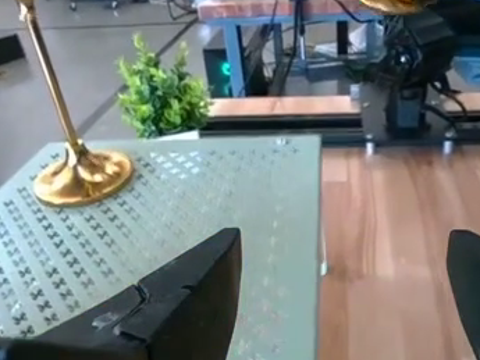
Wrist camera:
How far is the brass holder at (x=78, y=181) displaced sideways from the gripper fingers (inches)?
6.5 inches left
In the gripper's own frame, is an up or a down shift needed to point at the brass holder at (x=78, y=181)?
down
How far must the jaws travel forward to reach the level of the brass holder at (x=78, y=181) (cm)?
18.9 centimeters
